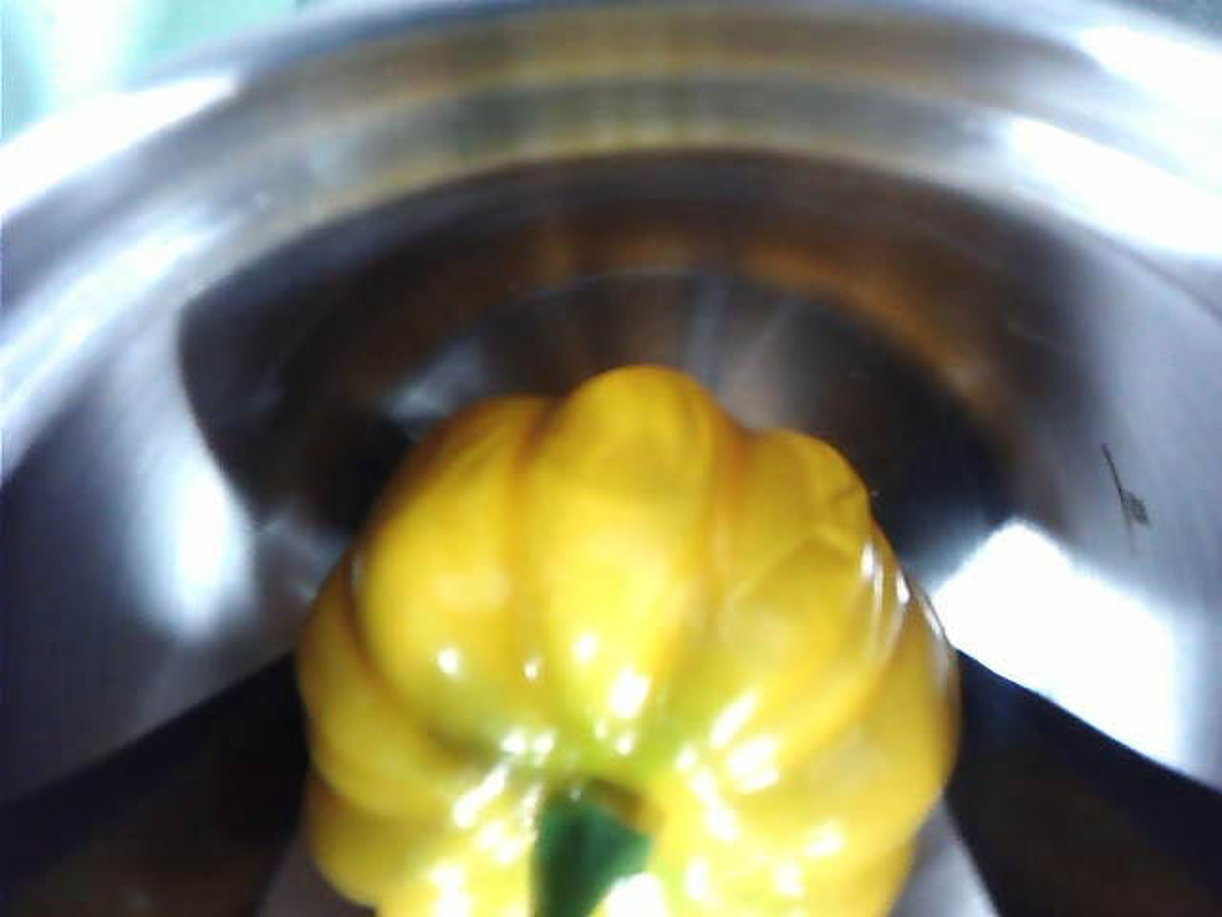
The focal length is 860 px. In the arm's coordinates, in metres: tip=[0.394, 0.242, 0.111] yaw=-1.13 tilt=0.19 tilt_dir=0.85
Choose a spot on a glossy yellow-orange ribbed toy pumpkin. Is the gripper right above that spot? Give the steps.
Glossy yellow-orange ribbed toy pumpkin: at (631, 652)
Going straight down, the gripper lands at: (633, 663)
Error right in the picture ≈ 0.002 m
Error up in the picture ≈ 0.021 m
Picture right, in the arm's axes = (cos(yaw), sin(yaw)) = (cos(-1.13), sin(-1.13)) = (0.427, -0.904)
Picture up, in the arm's axes = (-sin(yaw), cos(yaw)) = (0.904, 0.427)
Move = error right × picture right + error up × picture up = 0.002 × (0.427, -0.904) + 0.021 × (0.904, 0.427) = (0.020, 0.007) m
Goal = tip + move = (0.394, 0.242) + (0.020, 0.007) = (0.414, 0.249) m
Distance to move = √(0.020² + 0.007²) = 0.021 m
Lined up (within 0.02 m)? 0.021 ≥ 0.02, so no
